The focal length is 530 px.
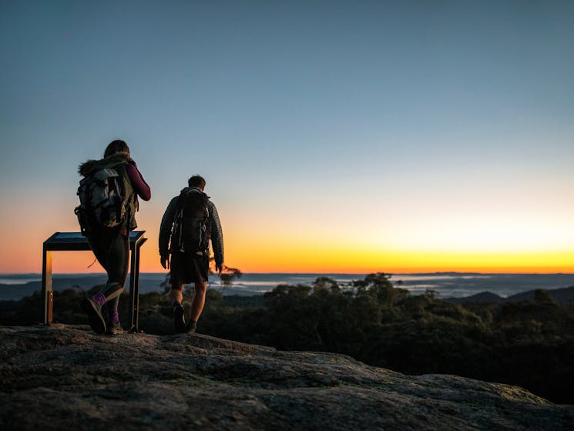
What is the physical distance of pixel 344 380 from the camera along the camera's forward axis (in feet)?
14.2

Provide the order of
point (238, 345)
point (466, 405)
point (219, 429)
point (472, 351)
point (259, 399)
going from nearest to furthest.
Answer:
point (219, 429), point (259, 399), point (466, 405), point (238, 345), point (472, 351)

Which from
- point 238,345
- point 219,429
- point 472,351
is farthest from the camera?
point 472,351

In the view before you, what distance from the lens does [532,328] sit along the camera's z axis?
20.3m

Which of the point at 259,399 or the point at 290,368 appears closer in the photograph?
the point at 259,399

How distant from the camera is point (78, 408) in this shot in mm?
2666

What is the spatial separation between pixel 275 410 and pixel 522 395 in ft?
9.95

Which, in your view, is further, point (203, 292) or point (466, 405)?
point (203, 292)

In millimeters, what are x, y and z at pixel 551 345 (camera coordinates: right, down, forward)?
(8419, 4124, 17016)

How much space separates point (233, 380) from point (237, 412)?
3.69 ft

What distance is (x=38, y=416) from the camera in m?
2.53

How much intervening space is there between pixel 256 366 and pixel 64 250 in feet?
12.5

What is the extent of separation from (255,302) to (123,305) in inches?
661

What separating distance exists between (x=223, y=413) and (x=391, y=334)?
55.6ft

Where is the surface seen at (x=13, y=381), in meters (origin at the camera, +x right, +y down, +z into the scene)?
(-1.79, 1.08, 3.50)

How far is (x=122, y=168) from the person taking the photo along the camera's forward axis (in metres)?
5.62

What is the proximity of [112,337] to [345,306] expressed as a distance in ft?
55.4

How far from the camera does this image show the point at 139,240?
6.75m

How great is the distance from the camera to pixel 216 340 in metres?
6.14

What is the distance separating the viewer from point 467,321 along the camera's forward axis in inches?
840

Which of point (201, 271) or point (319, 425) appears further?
point (201, 271)

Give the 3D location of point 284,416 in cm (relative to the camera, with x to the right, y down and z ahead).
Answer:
(-1, 114, 302)

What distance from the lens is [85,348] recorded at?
4.48 m
